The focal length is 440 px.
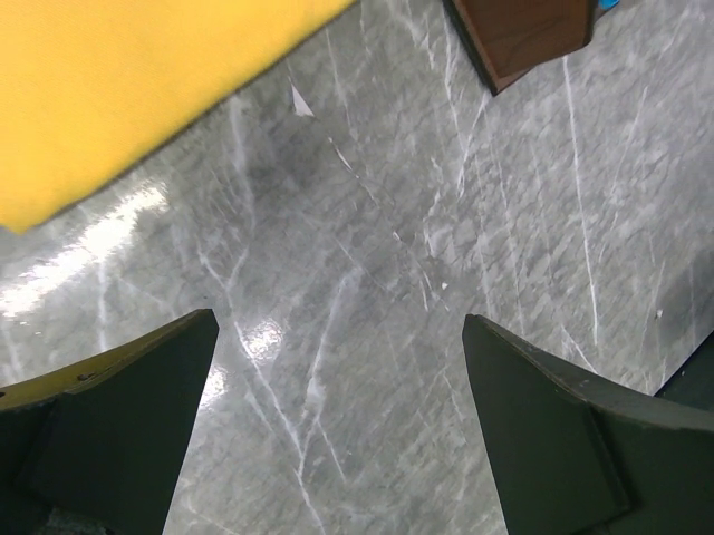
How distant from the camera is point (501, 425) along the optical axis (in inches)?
4.33

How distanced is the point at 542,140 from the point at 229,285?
0.258 metres

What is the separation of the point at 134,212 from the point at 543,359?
9.11 inches

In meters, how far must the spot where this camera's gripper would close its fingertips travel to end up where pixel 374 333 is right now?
0.168

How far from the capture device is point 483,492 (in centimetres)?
37.6

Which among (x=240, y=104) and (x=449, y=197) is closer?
(x=240, y=104)

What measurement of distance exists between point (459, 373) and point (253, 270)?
0.596 feet

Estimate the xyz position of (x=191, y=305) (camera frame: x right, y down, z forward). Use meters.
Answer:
(-0.101, 0.022, 0.267)

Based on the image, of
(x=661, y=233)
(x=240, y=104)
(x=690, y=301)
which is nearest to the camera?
(x=240, y=104)

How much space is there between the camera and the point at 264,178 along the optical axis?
0.887 ft

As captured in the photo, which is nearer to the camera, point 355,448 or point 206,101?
point 206,101

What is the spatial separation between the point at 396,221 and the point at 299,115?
0.313 ft

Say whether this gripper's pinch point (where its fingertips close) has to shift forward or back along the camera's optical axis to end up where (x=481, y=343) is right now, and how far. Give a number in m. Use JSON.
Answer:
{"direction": "back", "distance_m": 0.021}

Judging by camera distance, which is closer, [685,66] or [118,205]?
[118,205]

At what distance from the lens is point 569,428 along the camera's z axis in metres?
0.076

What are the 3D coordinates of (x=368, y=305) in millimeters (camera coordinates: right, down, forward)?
(9, 25, 309)

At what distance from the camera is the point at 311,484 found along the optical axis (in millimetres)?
317

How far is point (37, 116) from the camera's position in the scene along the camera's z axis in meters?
0.198

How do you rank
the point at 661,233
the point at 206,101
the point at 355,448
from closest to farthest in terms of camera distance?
1. the point at 206,101
2. the point at 355,448
3. the point at 661,233

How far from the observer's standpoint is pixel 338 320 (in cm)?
30.3

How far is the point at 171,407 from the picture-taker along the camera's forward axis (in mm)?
115

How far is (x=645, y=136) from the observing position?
37.3 centimetres

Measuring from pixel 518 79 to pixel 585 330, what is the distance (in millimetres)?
223

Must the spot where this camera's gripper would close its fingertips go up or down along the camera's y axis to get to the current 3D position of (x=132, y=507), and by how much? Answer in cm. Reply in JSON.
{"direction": "down", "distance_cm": 3.5}

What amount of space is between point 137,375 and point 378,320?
0.740 ft

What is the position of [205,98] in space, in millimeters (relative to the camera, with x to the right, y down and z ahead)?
(-79, -90, 228)

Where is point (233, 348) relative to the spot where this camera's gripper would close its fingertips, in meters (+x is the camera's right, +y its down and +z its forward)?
(-0.072, 0.033, 0.131)
